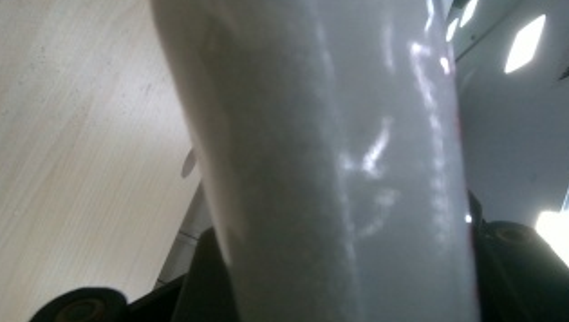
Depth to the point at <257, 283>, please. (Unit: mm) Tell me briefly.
It's about 63 millimeters away.
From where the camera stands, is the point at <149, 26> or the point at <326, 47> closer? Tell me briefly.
Looks like the point at <326, 47>.
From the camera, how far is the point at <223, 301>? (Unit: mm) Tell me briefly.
I'd estimate 66 millimeters.
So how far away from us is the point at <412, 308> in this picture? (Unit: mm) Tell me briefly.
I'd say 62 millimeters.
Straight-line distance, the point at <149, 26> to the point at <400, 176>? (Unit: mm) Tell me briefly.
roughly 302 millimeters
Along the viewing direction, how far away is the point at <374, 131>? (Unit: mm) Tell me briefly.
60 millimeters, roughly.
